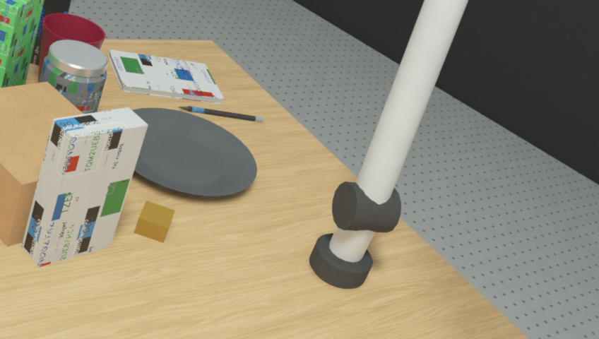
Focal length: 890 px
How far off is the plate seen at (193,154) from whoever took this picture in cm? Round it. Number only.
129
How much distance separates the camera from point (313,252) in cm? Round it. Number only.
116
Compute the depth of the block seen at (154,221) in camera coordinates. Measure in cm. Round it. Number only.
109
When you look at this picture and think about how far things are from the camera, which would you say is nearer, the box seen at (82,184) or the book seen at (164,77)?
box
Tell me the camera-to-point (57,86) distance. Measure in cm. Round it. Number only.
115
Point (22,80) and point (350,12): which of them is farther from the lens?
point (350,12)
